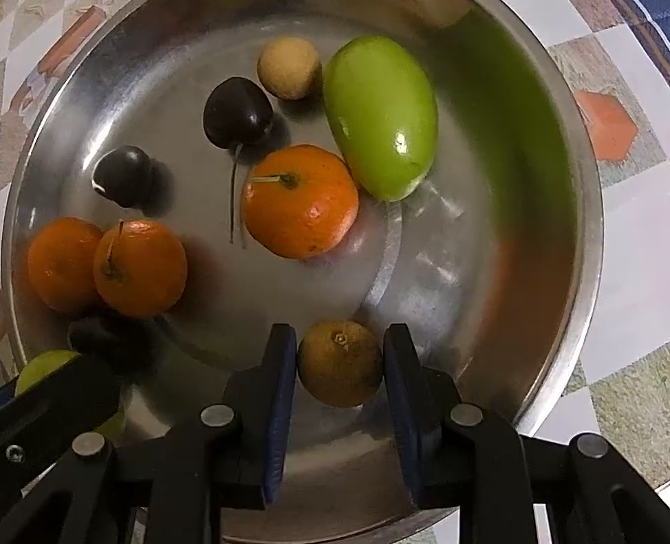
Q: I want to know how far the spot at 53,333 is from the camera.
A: 154 mm or so.
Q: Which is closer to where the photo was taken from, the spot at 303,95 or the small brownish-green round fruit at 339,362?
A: That's the small brownish-green round fruit at 339,362.
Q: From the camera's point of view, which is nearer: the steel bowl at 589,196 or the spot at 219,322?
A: The steel bowl at 589,196 sits closer.
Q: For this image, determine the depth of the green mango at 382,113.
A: The depth is 115 mm.
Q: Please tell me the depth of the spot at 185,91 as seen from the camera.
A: 168 mm or so.
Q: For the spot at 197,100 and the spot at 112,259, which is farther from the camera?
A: It would be the spot at 197,100.
